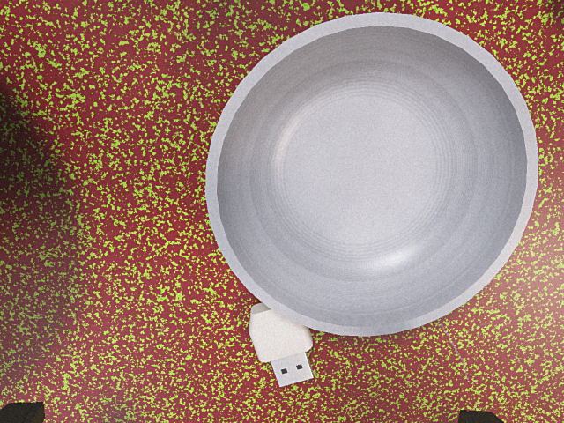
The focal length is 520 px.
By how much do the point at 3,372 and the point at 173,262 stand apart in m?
0.072

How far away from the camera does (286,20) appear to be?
0.478 feet

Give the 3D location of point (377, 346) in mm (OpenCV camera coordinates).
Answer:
(33, 46, 179)

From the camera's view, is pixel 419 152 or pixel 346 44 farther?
pixel 419 152

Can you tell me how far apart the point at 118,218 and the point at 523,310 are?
137 mm

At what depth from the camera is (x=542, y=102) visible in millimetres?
154

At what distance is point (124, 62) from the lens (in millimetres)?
148

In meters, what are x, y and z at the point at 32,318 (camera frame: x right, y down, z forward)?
(-0.083, 0.035, 0.172)

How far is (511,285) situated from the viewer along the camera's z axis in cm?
17.3

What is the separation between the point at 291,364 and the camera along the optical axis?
6.77 inches

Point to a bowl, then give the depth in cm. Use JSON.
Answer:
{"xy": [372, 174], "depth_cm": 15.6}

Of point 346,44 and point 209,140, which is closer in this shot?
point 346,44

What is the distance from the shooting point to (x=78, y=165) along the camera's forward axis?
157mm

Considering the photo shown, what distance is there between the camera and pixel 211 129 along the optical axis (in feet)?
0.507

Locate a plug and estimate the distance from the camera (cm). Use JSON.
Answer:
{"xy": [281, 345], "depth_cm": 16.7}

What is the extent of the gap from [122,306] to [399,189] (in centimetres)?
9.7

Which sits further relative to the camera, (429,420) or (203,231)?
(429,420)

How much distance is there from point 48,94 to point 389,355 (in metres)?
0.137

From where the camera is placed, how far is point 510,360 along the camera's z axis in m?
0.182
